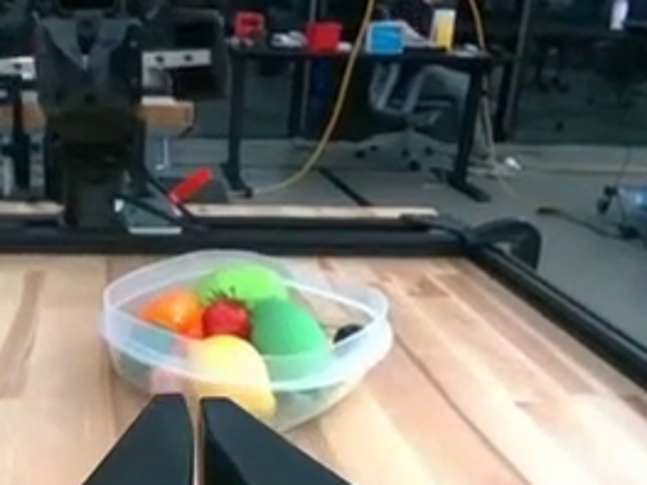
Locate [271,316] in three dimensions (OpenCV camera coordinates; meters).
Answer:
(-0.032, 0.045, 0.491)

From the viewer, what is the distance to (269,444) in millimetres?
87

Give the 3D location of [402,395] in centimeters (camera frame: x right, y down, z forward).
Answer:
(4.8, 9.8, 52.8)

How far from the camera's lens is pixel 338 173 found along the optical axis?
4.720m

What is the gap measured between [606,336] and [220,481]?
1.904 ft

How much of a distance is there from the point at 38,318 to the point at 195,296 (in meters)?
0.136

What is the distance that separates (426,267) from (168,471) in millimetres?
714

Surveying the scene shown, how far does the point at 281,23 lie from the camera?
4.505 m

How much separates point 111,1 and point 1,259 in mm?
262

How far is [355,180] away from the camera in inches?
182.68

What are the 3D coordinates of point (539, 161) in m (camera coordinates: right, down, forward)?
(1.229, -0.468, 5.152)

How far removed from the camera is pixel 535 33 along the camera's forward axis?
4.903m

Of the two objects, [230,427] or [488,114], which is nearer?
[230,427]

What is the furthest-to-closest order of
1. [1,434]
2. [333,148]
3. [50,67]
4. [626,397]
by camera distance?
[333,148]
[626,397]
[50,67]
[1,434]

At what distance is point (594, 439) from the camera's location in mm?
505

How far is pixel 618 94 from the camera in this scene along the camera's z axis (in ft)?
16.814

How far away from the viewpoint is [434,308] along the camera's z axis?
0.680m

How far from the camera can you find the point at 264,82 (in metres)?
4.622

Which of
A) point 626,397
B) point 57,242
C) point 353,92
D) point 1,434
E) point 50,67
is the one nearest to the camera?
point 1,434

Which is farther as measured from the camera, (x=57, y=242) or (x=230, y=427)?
(x=57, y=242)

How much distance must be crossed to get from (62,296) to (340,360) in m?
0.266

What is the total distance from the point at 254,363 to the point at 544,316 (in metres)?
0.320

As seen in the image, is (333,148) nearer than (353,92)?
No
